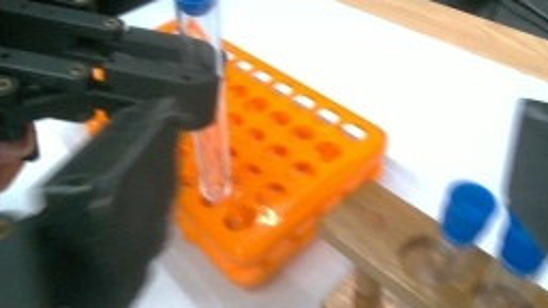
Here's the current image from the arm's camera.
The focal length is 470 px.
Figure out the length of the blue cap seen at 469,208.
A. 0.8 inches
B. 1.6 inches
A. 0.8 inches
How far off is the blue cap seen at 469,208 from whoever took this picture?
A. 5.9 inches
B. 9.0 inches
A. 5.9 inches
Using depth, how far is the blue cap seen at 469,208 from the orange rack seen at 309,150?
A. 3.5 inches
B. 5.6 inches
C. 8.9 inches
B. 5.6 inches
